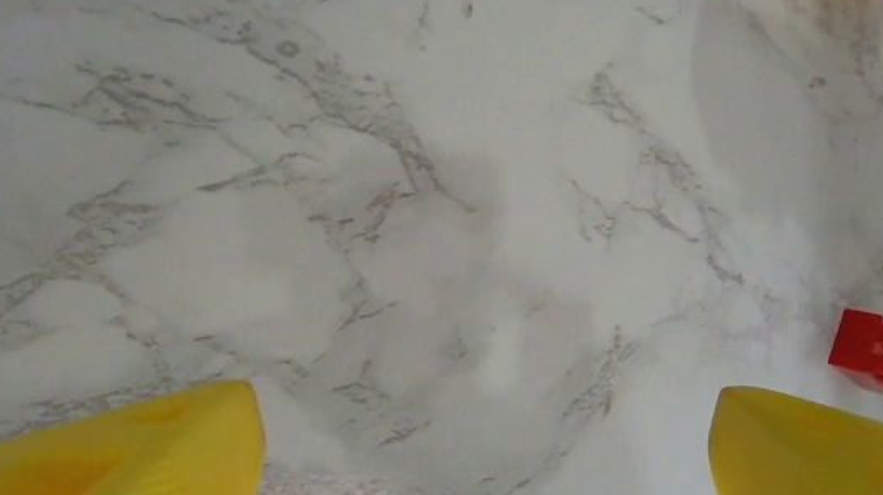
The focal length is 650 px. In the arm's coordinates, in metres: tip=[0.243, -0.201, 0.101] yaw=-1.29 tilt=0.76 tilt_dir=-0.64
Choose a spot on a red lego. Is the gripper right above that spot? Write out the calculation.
Red lego: at (870, 351)
Where the gripper would land: (273, 303)
Error right in the picture ≈ 0.297 m
Error up in the picture ≈ -0.057 m
Picture right, in the arm's axes = (cos(yaw), sin(yaw)) = (cos(-1.29), sin(-1.29)) = (0.277, -0.961)
Picture up, in the arm's axes = (-sin(yaw), cos(yaw)) = (0.961, 0.277)
Move = error right * picture right + error up * picture up = 0.297 * (0.277, -0.961) + (-0.057) * (0.961, 0.277) = (0.027, -0.301) m
Target = tip + move = (0.243, -0.201) + (0.027, -0.301) = (0.270, -0.502) m
Distance to move = sqrt(0.027^2 + (-0.301)^2) = 0.302 m
Lined up (within 0.02 m)? 0.302 >= 0.02, so no
